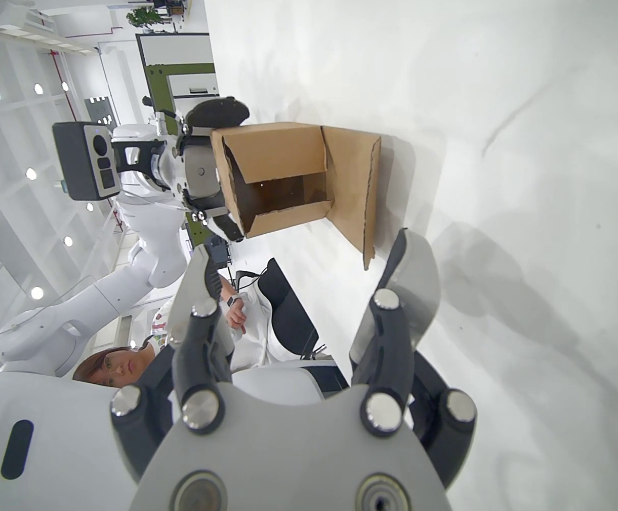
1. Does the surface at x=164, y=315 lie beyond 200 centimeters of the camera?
no
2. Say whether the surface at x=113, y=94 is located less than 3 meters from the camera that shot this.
no
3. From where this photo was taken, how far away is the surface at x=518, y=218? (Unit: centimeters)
about 7.9 centimeters
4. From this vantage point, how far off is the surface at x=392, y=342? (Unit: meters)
about 0.071 meters
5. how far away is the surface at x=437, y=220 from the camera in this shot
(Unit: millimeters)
about 111 millimeters
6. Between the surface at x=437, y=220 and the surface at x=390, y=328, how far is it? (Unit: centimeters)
about 6.4 centimeters
